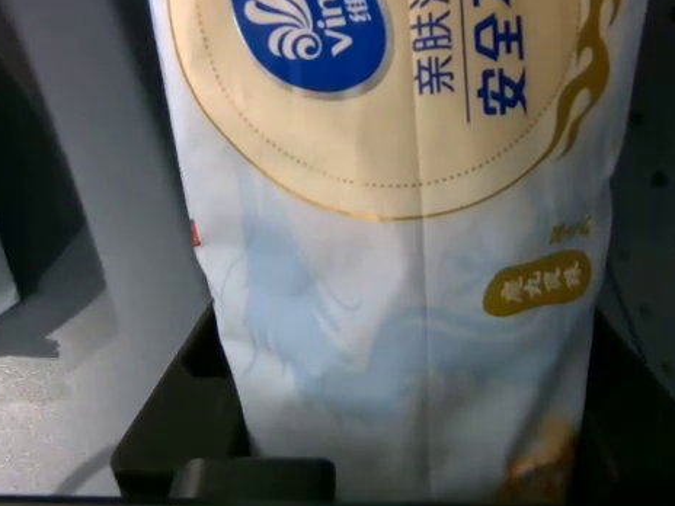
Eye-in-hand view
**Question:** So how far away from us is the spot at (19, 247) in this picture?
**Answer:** 0.186m or so.

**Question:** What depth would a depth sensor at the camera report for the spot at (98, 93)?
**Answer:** I'd estimate 0.200m.

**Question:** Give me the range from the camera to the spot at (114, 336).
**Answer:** Around 0.190m.

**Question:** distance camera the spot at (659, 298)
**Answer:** About 0.196m.

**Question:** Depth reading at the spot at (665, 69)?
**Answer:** The spot at (665, 69) sits about 0.173m away.

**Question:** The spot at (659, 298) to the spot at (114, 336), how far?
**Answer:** Approximately 0.220m.

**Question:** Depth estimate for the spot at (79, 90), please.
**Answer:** Approximately 0.199m.

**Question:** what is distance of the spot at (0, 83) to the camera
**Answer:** It's roughly 0.194m from the lens.

